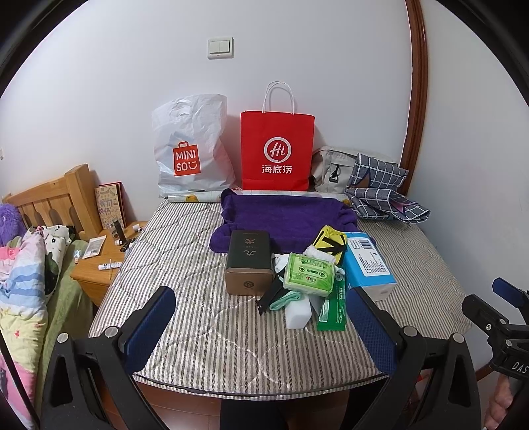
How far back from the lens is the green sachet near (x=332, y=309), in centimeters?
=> 31.5 centimeters.
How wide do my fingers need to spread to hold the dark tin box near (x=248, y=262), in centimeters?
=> 7.7 centimeters.
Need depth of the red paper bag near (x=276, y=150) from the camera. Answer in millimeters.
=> 600 millimeters.
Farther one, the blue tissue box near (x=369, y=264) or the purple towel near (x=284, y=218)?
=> The purple towel.
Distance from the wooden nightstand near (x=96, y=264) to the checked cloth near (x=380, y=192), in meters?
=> 1.010 meters.
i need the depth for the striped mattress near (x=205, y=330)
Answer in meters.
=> 0.297 meters.
